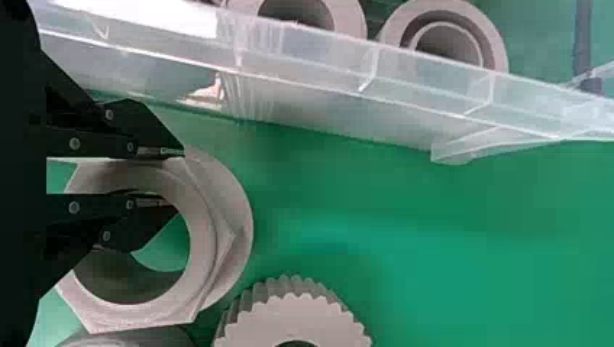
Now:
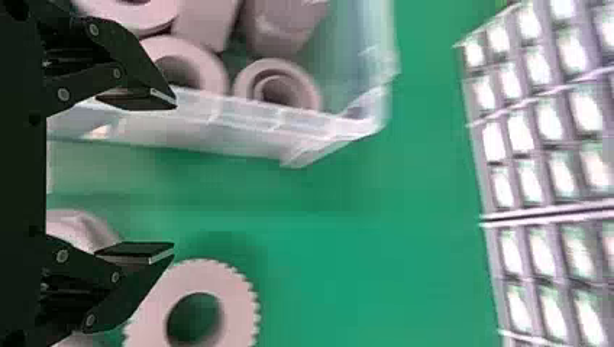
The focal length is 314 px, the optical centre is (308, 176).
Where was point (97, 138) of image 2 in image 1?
[195, 104]
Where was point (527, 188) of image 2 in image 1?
out of view
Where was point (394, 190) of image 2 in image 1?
[598, 212]
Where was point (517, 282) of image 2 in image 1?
out of view
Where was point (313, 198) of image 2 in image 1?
[468, 212]
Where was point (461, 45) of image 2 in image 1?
out of view
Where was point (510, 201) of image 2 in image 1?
out of view
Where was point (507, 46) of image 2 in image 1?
out of view
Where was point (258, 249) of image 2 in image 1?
[382, 275]
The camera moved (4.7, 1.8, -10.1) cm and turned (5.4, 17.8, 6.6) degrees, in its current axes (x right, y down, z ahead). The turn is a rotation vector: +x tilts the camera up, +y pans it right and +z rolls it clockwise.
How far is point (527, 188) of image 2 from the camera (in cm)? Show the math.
Same point in image 1: out of view, so can't triangulate
Estimated depth ≈ 44.8 cm
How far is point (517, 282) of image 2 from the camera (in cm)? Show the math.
Same point in image 1: out of view, so can't triangulate
Estimated depth ≈ 44.6 cm
